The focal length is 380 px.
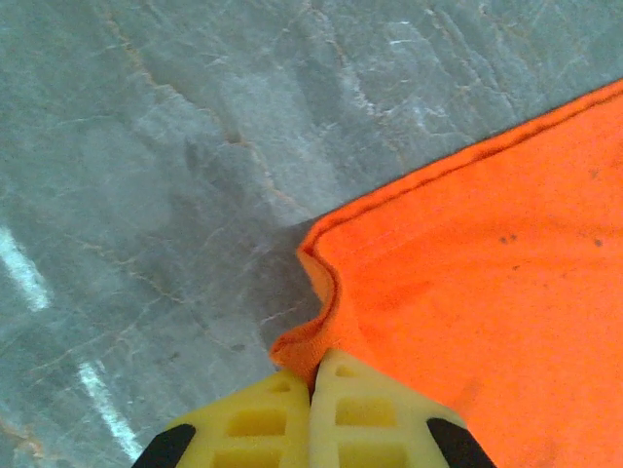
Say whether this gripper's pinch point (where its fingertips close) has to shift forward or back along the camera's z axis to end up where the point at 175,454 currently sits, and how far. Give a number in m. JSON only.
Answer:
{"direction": "back", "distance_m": 0.038}

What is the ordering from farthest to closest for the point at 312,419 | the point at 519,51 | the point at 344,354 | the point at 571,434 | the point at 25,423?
1. the point at 571,434
2. the point at 519,51
3. the point at 25,423
4. the point at 344,354
5. the point at 312,419

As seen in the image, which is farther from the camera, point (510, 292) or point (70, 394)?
point (510, 292)

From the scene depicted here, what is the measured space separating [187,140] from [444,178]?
10.0 centimetres

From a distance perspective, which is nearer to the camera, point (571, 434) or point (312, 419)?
point (312, 419)

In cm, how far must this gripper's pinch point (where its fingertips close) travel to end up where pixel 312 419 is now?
3.0

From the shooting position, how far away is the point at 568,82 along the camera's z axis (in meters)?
0.163

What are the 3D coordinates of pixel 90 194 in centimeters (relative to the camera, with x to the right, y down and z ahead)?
(-7.2, -1.3, 12.6)

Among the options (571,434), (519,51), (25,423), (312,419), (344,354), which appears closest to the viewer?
(312,419)

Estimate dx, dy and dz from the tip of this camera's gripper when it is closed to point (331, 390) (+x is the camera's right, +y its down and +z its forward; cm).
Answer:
(0.4, -0.5, -1.9)

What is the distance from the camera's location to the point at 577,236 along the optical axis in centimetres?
17.3

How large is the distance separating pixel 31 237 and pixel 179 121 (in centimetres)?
6.1

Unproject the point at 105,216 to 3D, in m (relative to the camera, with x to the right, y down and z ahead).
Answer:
(-0.068, -0.006, 0.128)

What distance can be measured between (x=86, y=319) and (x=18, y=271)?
0.086ft

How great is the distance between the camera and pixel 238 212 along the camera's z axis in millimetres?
139

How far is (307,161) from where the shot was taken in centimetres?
14.2

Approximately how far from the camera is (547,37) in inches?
6.19

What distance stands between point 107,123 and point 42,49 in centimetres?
2.7

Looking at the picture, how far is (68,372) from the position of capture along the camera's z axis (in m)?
0.134

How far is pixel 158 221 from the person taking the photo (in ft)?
0.435

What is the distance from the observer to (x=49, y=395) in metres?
0.134

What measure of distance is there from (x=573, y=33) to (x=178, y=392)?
21.7 cm

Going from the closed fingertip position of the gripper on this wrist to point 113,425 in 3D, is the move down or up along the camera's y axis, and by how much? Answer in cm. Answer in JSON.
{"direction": "down", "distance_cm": 3.6}

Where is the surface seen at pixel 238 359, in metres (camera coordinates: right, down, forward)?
(-0.026, 0.048, 0.148)

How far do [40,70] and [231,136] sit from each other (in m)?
0.060

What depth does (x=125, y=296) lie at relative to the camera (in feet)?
0.440

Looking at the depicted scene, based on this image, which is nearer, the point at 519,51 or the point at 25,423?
the point at 25,423
